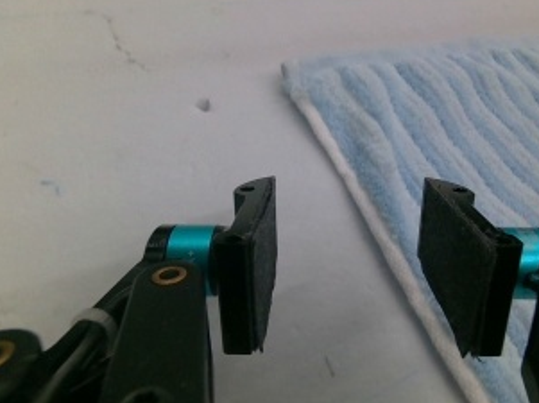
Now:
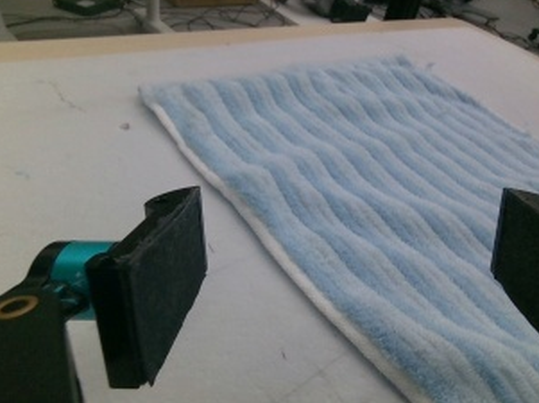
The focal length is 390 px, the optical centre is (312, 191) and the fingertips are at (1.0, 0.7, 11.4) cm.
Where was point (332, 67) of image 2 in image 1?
[519, 46]
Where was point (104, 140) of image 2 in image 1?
[174, 128]
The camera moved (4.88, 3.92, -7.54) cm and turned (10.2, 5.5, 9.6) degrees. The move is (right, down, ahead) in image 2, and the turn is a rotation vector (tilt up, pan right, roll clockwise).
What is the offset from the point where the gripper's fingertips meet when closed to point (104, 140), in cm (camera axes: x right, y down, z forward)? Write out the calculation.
Match in image 1: (174, 128)
Lens distortion: small
Corrected for the turn = (174, 128) rotated by (-10.2, -5.5, -9.6) degrees = (128, 224)
Parallax in y = 224 - 140 = 84 px
Pixels from centre = 224 - 191 = 33 px
Depth = (focal length * move down - pixels from centre * move ahead) / parallax = (390 * 3.92 - 33 * (-7.54)) / 84 = (1528.8 - (-248.82)) / 84 = 1777.62 / 84 = 21.2 cm
Right of the camera = (x - centre x) * depth / focal length = (104 - 312) * 21.2 / 390 = -11.3 cm
Down from the camera = (y - centre y) * depth / focal length = (140 - 191) * 21.2 / 390 = -2.8 cm
From the fingertips = (right, down, depth) - fingertips = (-11.3, -2.8, 21.2) - (1.0, 0.7, 11.4) = (-12.3, -3.5, 9.8) cm
Is that point where the fingertips would close? no
